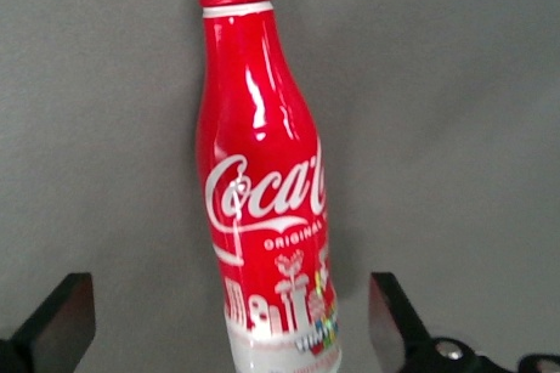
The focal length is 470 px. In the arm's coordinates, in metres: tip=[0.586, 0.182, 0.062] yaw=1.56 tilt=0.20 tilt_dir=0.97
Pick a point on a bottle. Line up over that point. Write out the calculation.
Bottle: pixel (262, 195)
Spot straight below the gripper: (219, 245)
Offset right in the image ~ 0.016 m
Offset up in the image ~ 0.023 m
Image right, in the arm's axes = (cos(yaw), sin(yaw)) = (cos(1.56), sin(1.56)) = (0.011, 1.000)
Image up, in the arm's axes = (-sin(yaw), cos(yaw)) = (-1.000, 0.011)
Move = offset right * image right + offset up * image up = 0.016 * (0.011, 1.000) + 0.023 * (-1.000, 0.011) = (-0.023, 0.016) m
New position = tip + move = (0.586, 0.182) + (-0.023, 0.016) = (0.563, 0.198) m
Length of the move = sqrt((-0.023)**2 + 0.016**2) = 0.028 m
Lined up before moving (within 0.02 m)? 0.028 >= 0.02, so no
